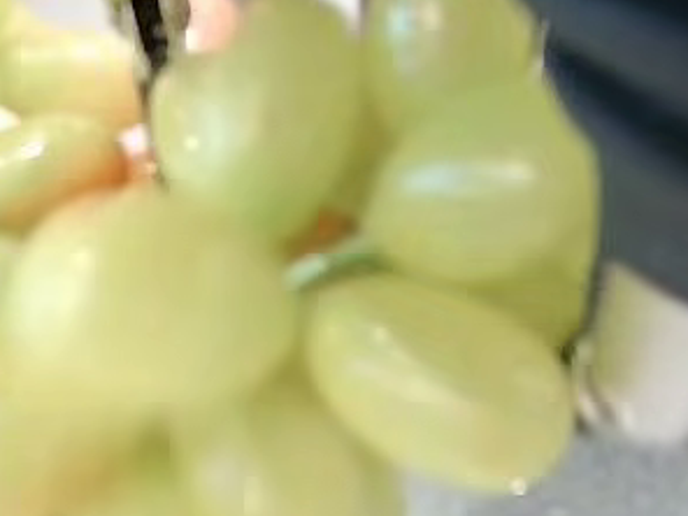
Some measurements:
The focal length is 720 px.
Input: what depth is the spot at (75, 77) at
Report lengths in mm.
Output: 133 mm
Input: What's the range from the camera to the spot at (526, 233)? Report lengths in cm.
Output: 7.7 cm
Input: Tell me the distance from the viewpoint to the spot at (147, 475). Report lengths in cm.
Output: 9.0 cm
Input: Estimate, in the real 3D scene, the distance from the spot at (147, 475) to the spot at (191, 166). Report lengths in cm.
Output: 3.9 cm
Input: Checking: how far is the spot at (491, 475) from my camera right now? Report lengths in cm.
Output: 8.7 cm
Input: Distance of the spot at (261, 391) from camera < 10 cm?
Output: yep
